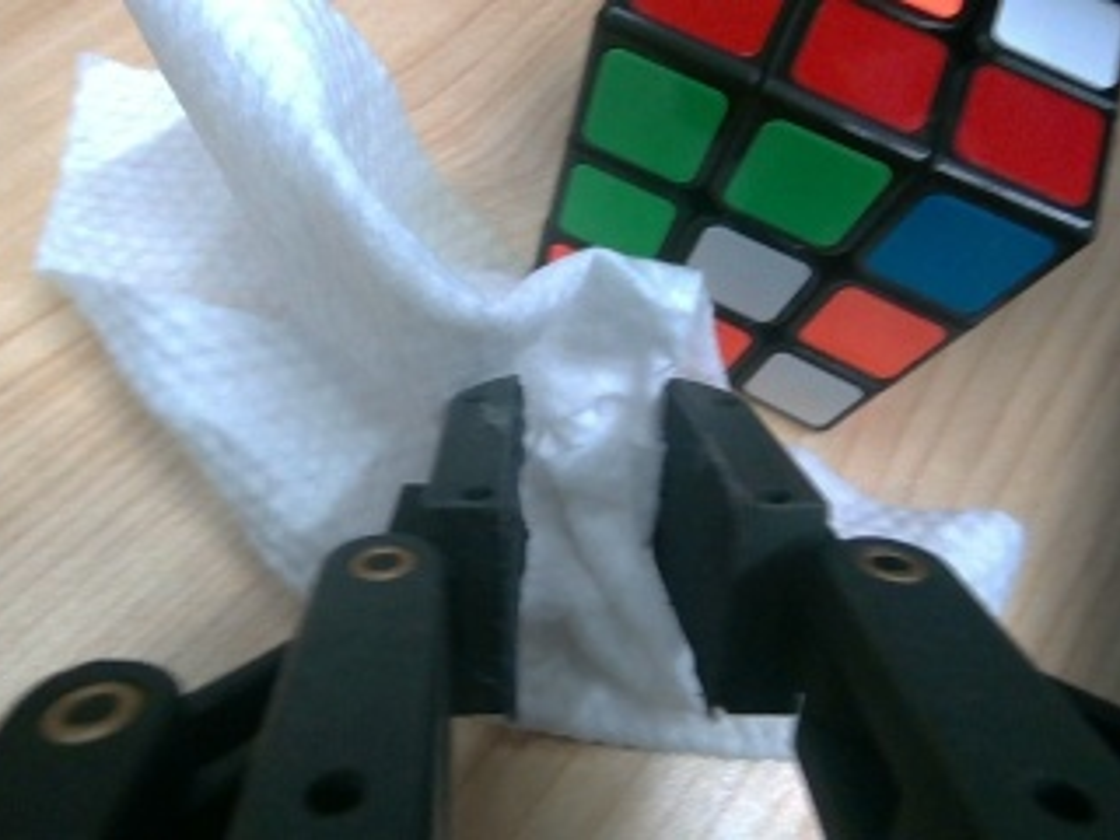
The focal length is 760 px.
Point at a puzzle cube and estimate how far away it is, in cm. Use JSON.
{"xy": [838, 148], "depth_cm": 8.0}
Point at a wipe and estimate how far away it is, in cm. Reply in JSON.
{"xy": [292, 330], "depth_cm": 10.4}
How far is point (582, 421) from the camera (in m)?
0.086
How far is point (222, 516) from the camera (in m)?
0.111
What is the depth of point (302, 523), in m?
0.097
